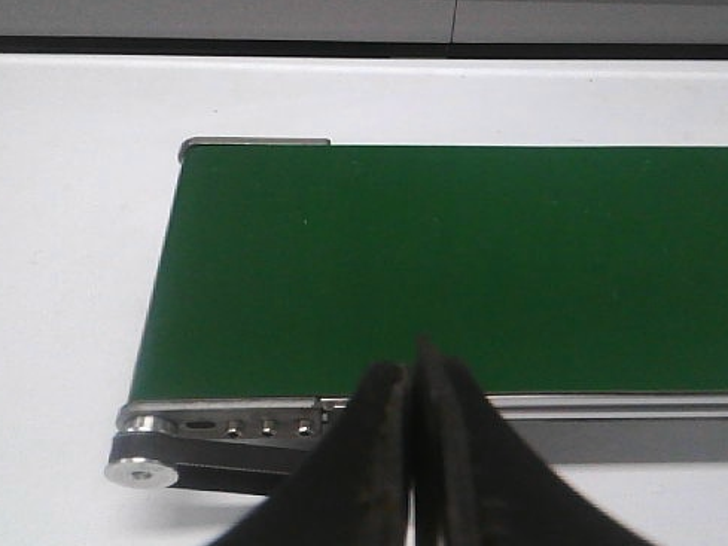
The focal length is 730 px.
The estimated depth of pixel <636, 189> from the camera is 378 mm.
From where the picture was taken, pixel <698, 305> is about 334 mm away.
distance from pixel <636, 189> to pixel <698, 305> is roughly 75 mm
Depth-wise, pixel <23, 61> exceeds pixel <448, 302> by 210 mm.
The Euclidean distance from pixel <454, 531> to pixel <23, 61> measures 567 mm.
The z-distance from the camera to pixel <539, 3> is 518 mm.
